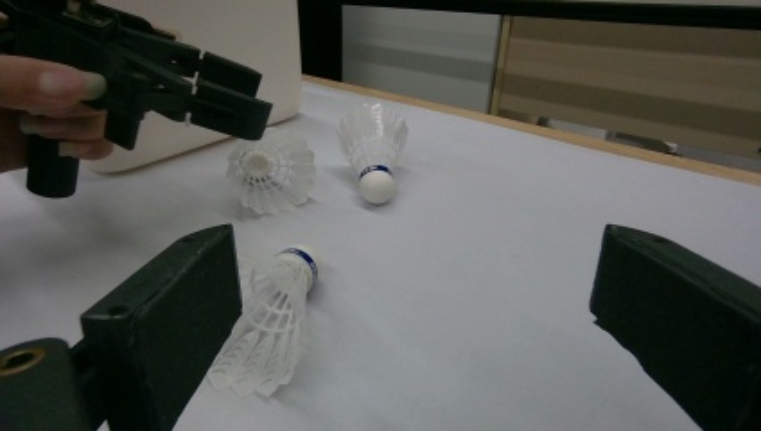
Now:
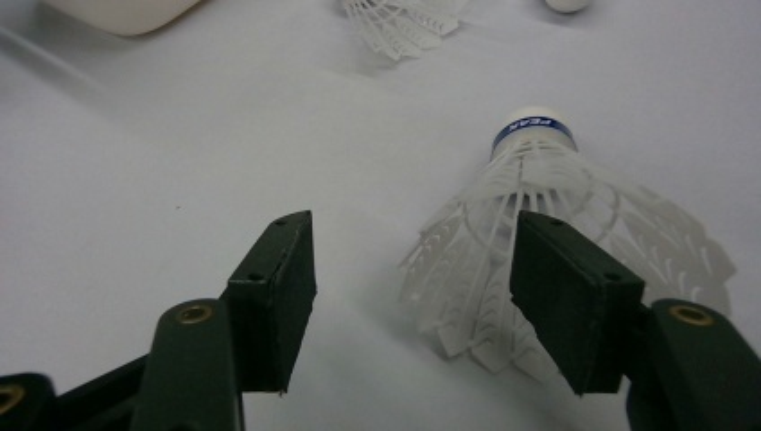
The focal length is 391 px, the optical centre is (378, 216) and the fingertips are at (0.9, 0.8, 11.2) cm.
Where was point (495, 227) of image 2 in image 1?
[257, 308]
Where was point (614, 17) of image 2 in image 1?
[403, 209]
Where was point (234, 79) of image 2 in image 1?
[154, 209]
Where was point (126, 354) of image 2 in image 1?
out of view
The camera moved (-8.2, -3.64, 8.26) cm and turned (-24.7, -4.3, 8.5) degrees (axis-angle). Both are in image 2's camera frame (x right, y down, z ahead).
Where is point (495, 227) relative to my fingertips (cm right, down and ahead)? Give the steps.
In image 1: (257, 308)
Lens distortion: small
Without the rotation = (257, 308) rotated by (24.7, 4.3, -8.5) degrees = (292, 151)
Shift in x = 292 - 495 = -203 px
Pixels from centre = 292 - 378 = -86 px
Depth = (focal length * move right - pixels from centre * move ahead) / shift = (391 * (-8.2) - (-86) * 8.26) / (-203) = (-3206.2 - (-710.36)) / (-203) = -2495.84 / (-203) = 12.3 cm
Right of the camera = (x - centre x) * depth / focal length = (495 - 378) * 12.3 / 391 = 3.7 cm
Down from the camera = (y - centre y) * depth / focal length = (227 - 216) * 12.3 / 391 = 0.3 cm
Offset = (right, down, depth) - fingertips = (3.7, 0.3, 12.3) - (0.9, 0.8, 11.2) = (2.8, -0.5, 1.1) cm
Would the fingertips close on that exact spot? maybe
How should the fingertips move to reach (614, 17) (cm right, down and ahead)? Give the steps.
In image 1: (403, 209)
Lens distortion: small
Without the rotation = (403, 209) rotated by (24.7, 4.3, -8.5) degrees = (422, 21)
Shift in x = 422 - 614 = -192 px
Pixels from centre = 422 - 378 = 44 px
Depth = (focal length * move right - pixels from centre * move ahead) / shift = (391 * (-8.2) - 44 * 8.26) / (-192) = (-3206.2 - 363.44) / (-192) = -3569.64 / (-192) = 18.6 cm
Right of the camera: about 11.4 cm
Down from the camera: about -9.6 cm
Offset = (right, down, depth) - fingertips = (11.4, -9.6, 18.6) - (0.9, 0.8, 11.2) = (10.5, -10.4, 7.4) cm
Would the fingertips close on that exact spot? no
